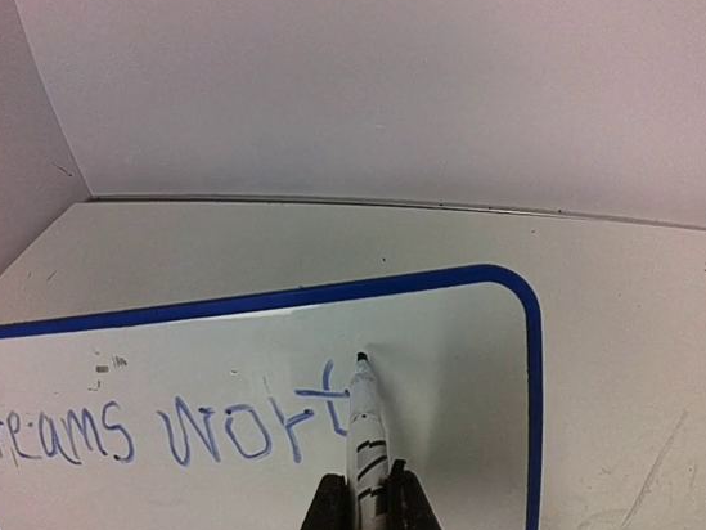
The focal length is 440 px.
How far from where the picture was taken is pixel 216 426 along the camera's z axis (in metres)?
0.15

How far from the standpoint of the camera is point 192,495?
158 mm

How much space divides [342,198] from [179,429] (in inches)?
19.06

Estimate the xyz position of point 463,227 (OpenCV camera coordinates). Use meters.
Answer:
(0.126, -0.043, 0.492)

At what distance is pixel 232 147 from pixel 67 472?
52.5 centimetres

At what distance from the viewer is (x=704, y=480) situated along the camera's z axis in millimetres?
224

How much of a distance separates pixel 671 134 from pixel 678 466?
0.35 meters

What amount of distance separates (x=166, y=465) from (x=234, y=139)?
0.52 m

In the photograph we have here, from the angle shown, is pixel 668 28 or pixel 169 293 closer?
pixel 668 28

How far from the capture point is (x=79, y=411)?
156 mm

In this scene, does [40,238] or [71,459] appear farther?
[40,238]

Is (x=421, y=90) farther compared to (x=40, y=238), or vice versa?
(x=40, y=238)

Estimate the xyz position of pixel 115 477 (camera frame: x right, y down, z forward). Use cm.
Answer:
(-10.4, 9.2, 15.9)

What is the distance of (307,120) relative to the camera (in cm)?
54.5

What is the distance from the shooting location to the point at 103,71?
23.01 inches

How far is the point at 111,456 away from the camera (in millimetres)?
158

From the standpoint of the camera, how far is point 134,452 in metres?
0.16

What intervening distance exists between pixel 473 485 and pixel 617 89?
0.43 meters

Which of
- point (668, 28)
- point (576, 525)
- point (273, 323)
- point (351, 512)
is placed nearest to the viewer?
point (351, 512)

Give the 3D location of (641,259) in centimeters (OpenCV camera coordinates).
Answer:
(30.8, -0.7, 40.7)

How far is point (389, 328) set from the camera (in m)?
0.15

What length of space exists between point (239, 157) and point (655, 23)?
0.56 metres

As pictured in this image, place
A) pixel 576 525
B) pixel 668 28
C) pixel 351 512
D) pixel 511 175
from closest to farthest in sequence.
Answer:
pixel 351 512 < pixel 576 525 < pixel 668 28 < pixel 511 175
